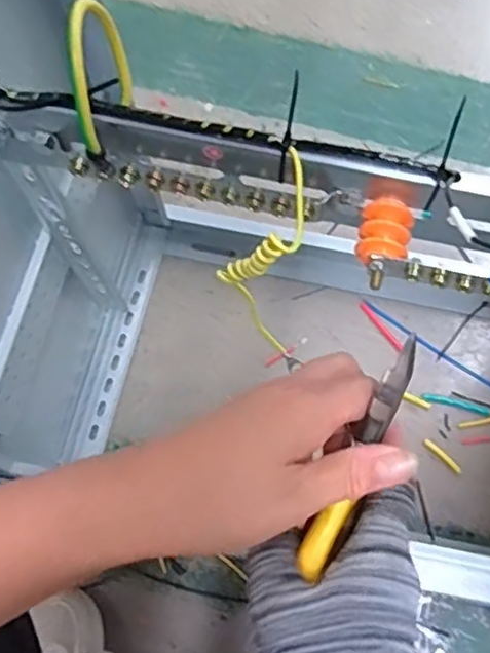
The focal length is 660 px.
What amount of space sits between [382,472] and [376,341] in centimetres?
53.9

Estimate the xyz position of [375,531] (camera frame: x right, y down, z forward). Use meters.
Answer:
(0.061, 0.096, 0.298)

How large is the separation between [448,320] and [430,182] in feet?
1.541

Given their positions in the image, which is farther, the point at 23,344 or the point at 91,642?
the point at 91,642

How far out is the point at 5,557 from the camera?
0.261m

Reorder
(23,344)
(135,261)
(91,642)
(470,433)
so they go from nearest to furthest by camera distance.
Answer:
(23,344) < (91,642) < (470,433) < (135,261)

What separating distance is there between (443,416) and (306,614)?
1.843 ft

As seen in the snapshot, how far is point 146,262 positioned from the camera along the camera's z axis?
88.4 centimetres

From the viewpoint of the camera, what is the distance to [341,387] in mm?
301

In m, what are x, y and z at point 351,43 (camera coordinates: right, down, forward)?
(0.165, -0.430, 1.015)

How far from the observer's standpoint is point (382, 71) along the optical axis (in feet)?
3.225

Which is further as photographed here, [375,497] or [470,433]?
[470,433]

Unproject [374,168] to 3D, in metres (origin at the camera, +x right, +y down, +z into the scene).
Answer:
(0.080, -0.097, 0.406)

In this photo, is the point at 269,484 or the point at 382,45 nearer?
the point at 269,484

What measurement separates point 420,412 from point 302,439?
1.828 feet

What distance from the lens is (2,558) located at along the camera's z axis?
10.30 inches

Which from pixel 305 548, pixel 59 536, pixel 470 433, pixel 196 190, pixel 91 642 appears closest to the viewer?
pixel 59 536

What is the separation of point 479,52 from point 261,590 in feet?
3.057

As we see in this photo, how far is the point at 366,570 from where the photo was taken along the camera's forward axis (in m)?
0.284

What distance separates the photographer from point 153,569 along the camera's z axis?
74.7 centimetres

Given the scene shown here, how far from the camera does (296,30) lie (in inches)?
40.47

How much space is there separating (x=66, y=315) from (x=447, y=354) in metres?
0.457

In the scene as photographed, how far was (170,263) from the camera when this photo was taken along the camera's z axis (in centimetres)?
89.3
